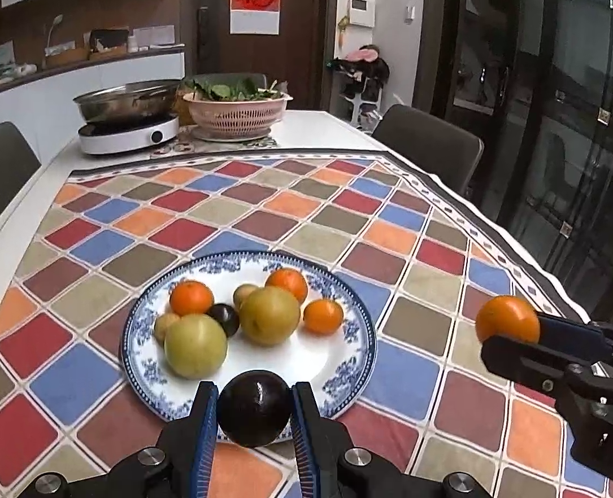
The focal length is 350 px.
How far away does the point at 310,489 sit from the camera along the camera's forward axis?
6.8cm

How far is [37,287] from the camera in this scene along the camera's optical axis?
0.309m

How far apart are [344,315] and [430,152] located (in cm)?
64.3

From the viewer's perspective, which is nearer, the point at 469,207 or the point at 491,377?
the point at 491,377

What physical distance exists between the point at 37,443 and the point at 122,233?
11.82 inches

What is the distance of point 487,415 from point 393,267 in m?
0.207

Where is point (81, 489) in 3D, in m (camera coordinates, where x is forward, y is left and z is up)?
(0.051, 0.049, -0.052)

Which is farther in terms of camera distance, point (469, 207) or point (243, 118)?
point (243, 118)

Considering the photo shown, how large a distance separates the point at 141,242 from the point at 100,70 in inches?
65.22

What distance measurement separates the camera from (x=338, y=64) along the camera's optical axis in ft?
6.759

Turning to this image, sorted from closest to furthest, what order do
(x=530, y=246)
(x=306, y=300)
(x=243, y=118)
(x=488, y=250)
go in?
(x=306, y=300) < (x=488, y=250) < (x=243, y=118) < (x=530, y=246)

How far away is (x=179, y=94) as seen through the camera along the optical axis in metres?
0.759

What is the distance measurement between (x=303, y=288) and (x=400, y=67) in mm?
2051

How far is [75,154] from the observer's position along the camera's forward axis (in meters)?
0.706

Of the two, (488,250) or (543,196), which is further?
(543,196)

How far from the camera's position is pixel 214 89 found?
0.809 meters

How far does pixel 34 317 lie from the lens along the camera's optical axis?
0.891ft

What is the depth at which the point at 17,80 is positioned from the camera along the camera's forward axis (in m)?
1.178

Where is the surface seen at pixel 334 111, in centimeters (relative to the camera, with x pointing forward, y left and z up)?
(227.9, -21.7, 95.5)

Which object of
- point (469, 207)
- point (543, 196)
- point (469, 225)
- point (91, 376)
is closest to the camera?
point (91, 376)

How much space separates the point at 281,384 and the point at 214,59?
240.5 cm

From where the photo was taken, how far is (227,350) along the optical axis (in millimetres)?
273

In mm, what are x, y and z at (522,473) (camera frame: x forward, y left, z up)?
(199, -188, -168)
